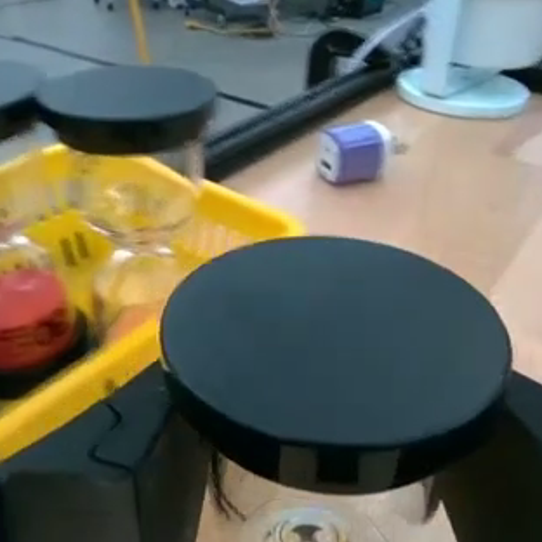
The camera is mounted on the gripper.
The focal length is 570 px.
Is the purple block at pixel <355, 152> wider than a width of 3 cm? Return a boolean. True
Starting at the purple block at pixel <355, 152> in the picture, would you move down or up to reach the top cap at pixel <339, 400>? Down.
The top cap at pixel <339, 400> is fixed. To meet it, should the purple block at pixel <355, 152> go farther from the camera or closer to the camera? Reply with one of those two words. Closer.
